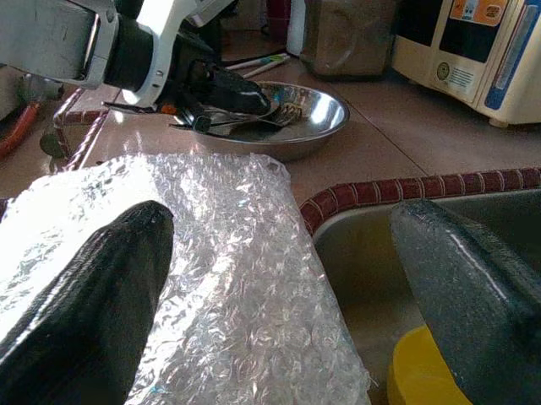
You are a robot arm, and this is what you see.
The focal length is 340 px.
In terms of distance to the camera, between the bubble wrap at (x=227, y=253) and the bowl at (x=295, y=126) the larger belongs to the bowl.
From the camera's viewpoint, the farther of the surface at (x=504, y=94) and the surface at (x=112, y=392) is the surface at (x=504, y=94).
The picture puts the surface at (x=86, y=289) at a depth of 6.0 centimetres.
